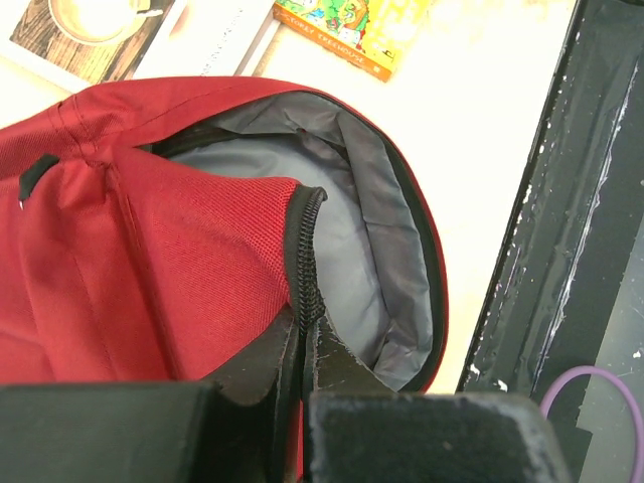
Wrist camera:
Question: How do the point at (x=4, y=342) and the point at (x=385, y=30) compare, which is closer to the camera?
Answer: The point at (x=4, y=342)

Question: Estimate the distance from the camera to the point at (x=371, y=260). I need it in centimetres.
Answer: 32.2 cm

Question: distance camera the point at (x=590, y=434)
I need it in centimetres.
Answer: 35.6 cm

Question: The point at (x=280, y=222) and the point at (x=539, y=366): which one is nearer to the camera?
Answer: The point at (x=280, y=222)

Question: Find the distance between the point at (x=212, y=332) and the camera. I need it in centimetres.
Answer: 16.7 cm

